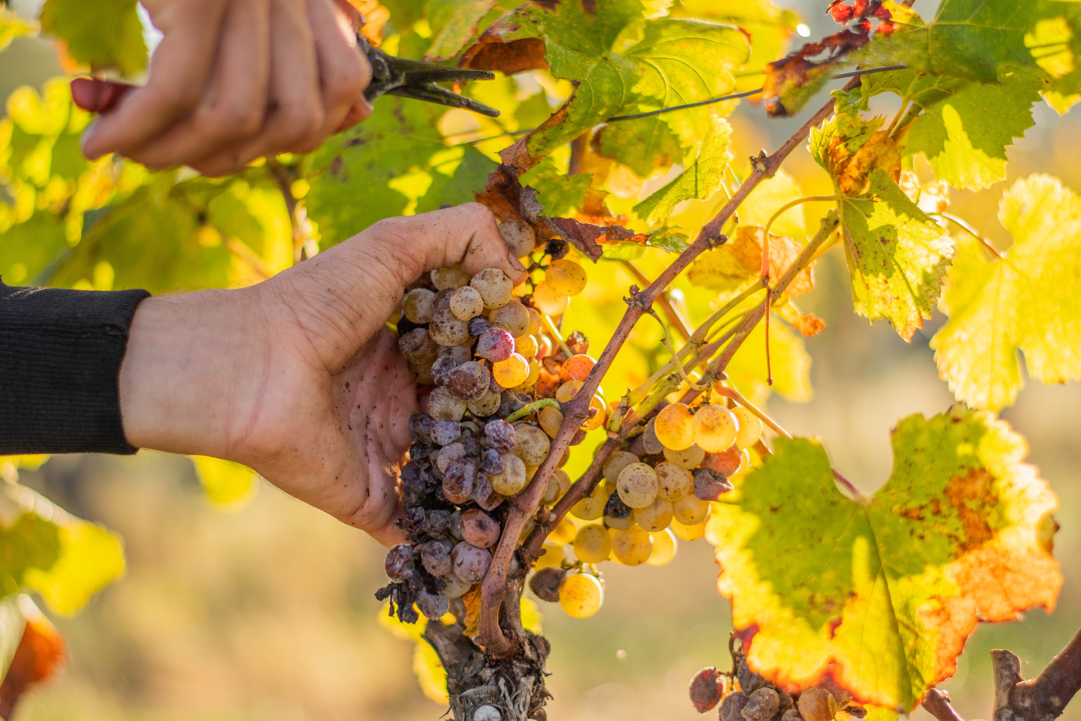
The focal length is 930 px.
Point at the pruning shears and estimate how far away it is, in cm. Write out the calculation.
Position in the image: (379, 84)
Edges: (71, 91), (493, 78)
Size in the image = sqrt((493 - 71)^2 + (91 - 78)^2) = 422 px
True size: about 17.1 cm
Depth = focal length * true size / size in the image = 930 * 17.1 / 422 = 37.7 cm
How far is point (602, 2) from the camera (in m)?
0.38
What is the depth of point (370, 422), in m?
0.44
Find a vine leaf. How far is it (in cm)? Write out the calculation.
Position in the image: (885, 557)
Edges: (733, 612), (1054, 499)
Size in the image = sqrt((1054 - 733)^2 + (612 - 499)^2) = 340 px
True size: about 12.5 cm
Depth = focal length * true size / size in the image = 930 * 12.5 / 340 = 34.2 cm
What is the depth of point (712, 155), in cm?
37.0
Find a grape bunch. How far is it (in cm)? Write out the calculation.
Position in the image: (473, 426)
Edges: (428, 617), (512, 221)
Size in the image = sqrt((512 - 428)^2 + (617 - 221)^2) = 405 px
True size: about 16.3 cm
Depth = focal length * true size / size in the image = 930 * 16.3 / 405 = 37.4 cm
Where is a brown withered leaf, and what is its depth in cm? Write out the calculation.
Position in the image: (805, 72)
Edges: (765, 104), (863, 31)
Size in the image = sqrt((863 - 765)^2 + (104 - 31)^2) = 122 px
True size: about 4.2 cm
Depth = focal length * true size / size in the image = 930 * 4.2 / 122 = 32.0 cm
